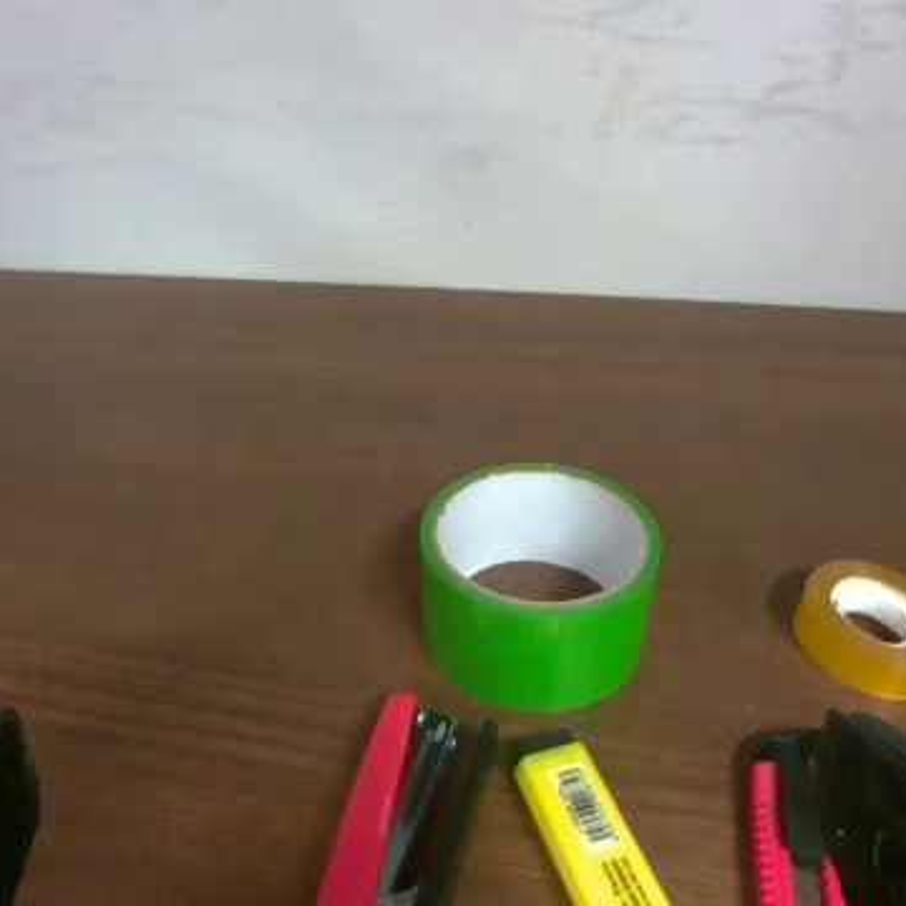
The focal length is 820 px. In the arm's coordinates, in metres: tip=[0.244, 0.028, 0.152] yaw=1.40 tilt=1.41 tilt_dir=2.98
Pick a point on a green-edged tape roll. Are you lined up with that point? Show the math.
Green-edged tape roll: pixel (542, 655)
Where the gripper would land if lowered vertically: below the image
Offset right in the image ≈ 0.035 m
Offset up in the image ≈ 0.134 m
Image right, in the arm's axes = (cos(yaw), sin(yaw)) = (cos(1.40), sin(1.40)) = (0.170, 0.985)
Image up, in the arm's axes = (-sin(yaw), cos(yaw)) = (-0.985, 0.170)
Move = offset right · image right + offset up · image up = 0.035 · (0.170, 0.985) + 0.134 · (-0.985, 0.170) = (-0.126, 0.057) m
Goal = tip + move = (0.244, 0.028) + (-0.126, 0.057) = (0.118, 0.085) m
Length of the move = √((-0.126)² + 0.057²) = 0.138 m
Lined up (within 0.02 m)? 0.138 ≥ 0.02, so no
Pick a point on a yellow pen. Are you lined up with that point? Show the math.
Yellow pen: pixel (602, 866)
Where the gripper would land if lowered vertically: below the image
Offset right in the image ≈ 0.046 m
Offset up in the image ≈ 0.068 m
Image right, in the arm's axes = (cos(yaw), sin(yaw)) = (cos(1.40), sin(1.40)) = (0.170, 0.985)
Image up, in the arm's axes = (-sin(yaw), cos(yaw)) = (-0.985, 0.170)
Move = offset right · image right + offset up · image up = 0.046 · (0.170, 0.985) + 0.068 · (-0.985, 0.170) = (-0.059, 0.057) m
Goal = tip + move = (0.244, 0.028) + (-0.059, 0.057) = (0.185, 0.085) m
Length of the move = √((-0.059)² + 0.057²) = 0.082 m
Lined up (within 0.02 m)? 0.082 ≥ 0.02, so no
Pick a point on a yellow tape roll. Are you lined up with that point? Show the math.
Yellow tape roll: pixel (877, 627)
Where the gripper would land if lowered vertically: below the image
Offset right in the image ≈ 0.172 m
Offset up in the image ≈ 0.170 m
Image right, in the arm's axes = (cos(yaw), sin(yaw)) = (cos(1.40), sin(1.40)) = (0.170, 0.985)
Image up, in the arm's axes = (-sin(yaw), cos(yaw)) = (-0.985, 0.170)
Move = offset right · image right + offset up · image up = 0.172 · (0.170, 0.985) + 0.170 · (-0.985, 0.170) = (-0.138, 0.198) m
Goal = tip + move = (0.244, 0.028) + (-0.138, 0.198) = (0.106, 0.226) m
Length of the move = √((-0.138)² + 0.198²) = 0.241 m
Lined up (within 0.02 m)? 0.241 ≥ 0.02, so no
